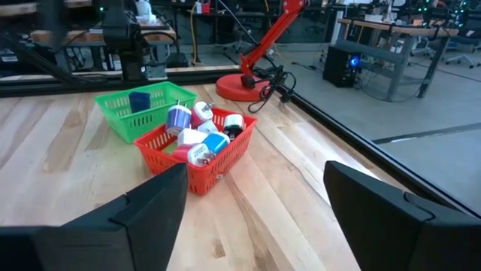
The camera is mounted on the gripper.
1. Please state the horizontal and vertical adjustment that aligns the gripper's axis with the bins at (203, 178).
Left: 5.4 centimetres / down: 9.1 centimetres.
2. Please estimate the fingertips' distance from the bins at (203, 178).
Approximately 18.7 centimetres.
